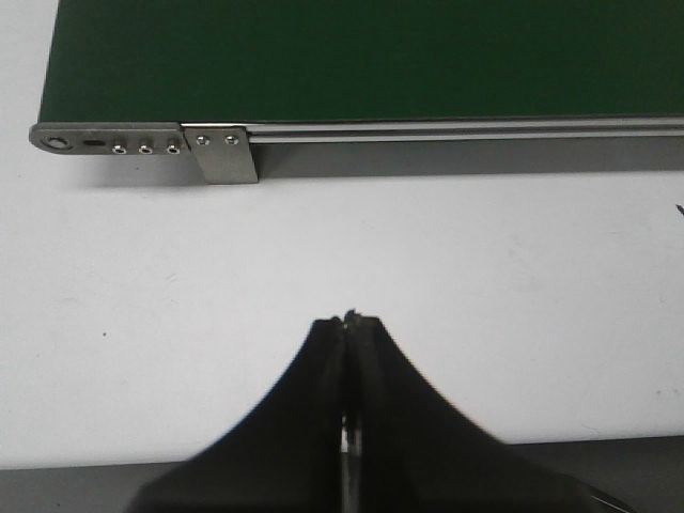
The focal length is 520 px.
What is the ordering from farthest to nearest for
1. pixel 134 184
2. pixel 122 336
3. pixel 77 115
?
pixel 134 184
pixel 122 336
pixel 77 115

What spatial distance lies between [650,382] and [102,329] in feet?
1.08

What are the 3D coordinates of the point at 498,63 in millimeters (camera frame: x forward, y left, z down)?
(306, -90, -98)

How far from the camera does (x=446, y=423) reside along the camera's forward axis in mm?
75

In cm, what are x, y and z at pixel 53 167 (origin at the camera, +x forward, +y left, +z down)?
(34.9, 19.1, -4.3)

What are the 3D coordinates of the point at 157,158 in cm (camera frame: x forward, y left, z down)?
(35.4, 12.5, -5.0)

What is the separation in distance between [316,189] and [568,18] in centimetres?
18.6

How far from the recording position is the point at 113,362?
30.8cm

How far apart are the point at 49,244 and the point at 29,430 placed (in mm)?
110

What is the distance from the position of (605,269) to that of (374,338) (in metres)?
0.28

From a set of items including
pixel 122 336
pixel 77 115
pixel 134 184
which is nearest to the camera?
pixel 77 115

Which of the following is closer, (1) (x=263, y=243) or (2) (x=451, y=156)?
(1) (x=263, y=243)

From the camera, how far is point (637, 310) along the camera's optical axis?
0.33 metres

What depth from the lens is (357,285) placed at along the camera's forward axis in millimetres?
329

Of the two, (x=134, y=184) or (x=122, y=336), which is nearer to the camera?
(x=122, y=336)

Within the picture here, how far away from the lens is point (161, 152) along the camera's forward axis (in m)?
0.29

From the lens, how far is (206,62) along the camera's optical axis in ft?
0.98

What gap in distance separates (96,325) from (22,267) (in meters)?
0.06

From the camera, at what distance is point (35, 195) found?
1.121 ft

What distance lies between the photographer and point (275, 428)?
0.243ft

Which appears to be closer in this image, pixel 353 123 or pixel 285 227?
pixel 353 123

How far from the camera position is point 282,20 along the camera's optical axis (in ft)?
1.02

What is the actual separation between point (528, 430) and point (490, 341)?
0.174 feet
